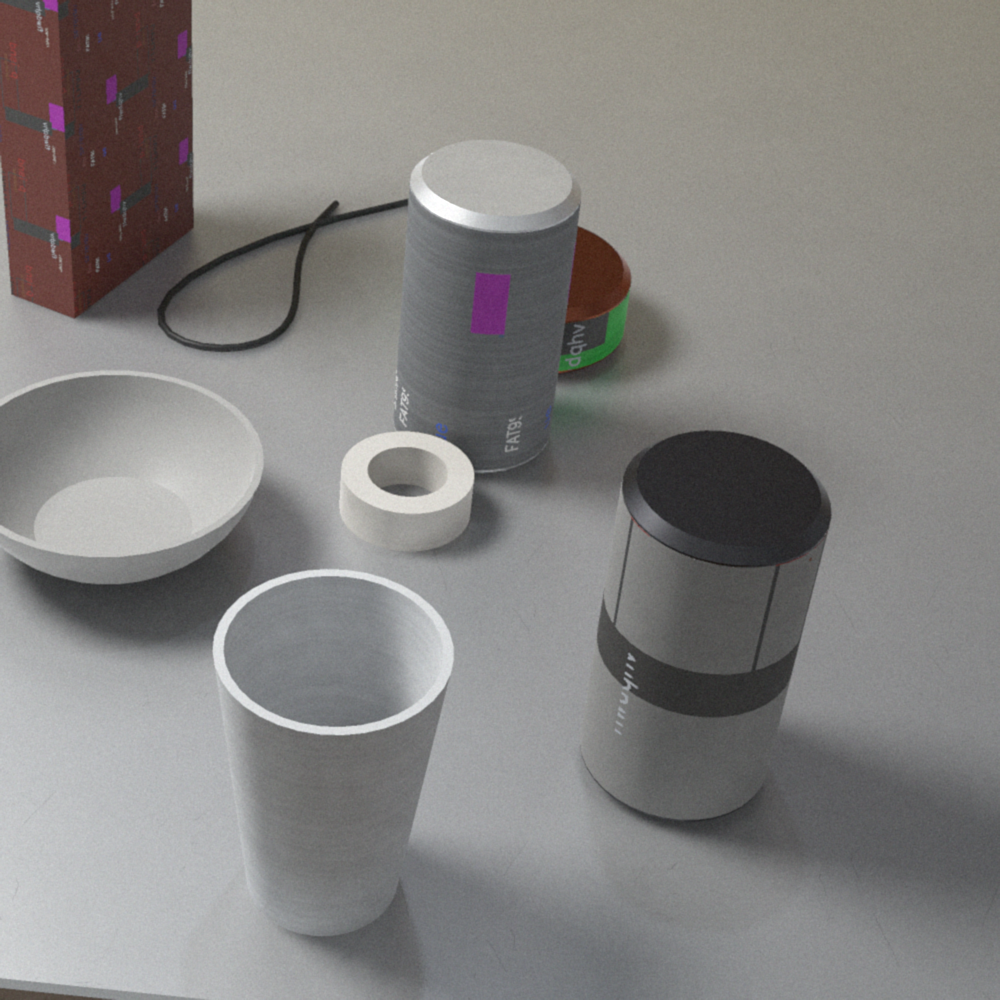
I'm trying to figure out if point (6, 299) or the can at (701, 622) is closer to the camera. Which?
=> The can at (701, 622).
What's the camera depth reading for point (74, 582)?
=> 724 millimetres.
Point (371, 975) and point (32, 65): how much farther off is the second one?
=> 190 millimetres.
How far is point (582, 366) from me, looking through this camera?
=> 855 millimetres.
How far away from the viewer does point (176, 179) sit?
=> 893 millimetres.
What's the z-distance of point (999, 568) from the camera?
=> 780 millimetres.
